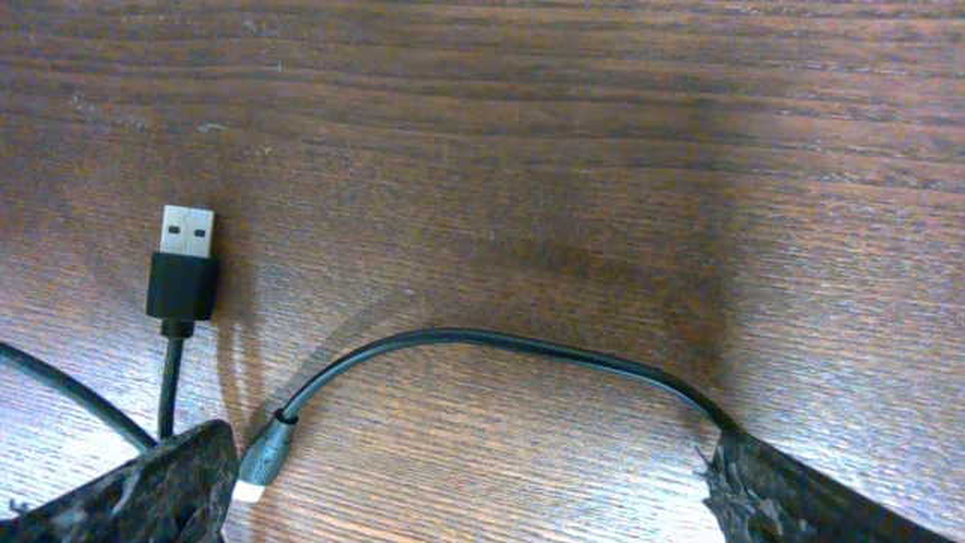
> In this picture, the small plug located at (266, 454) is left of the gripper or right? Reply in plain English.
With the gripper as reference, the small plug located at (266, 454) sits to the left.
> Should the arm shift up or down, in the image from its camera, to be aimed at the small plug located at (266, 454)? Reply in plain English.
To face the small plug located at (266, 454) head-on, the arm should shift in its camera frame down.
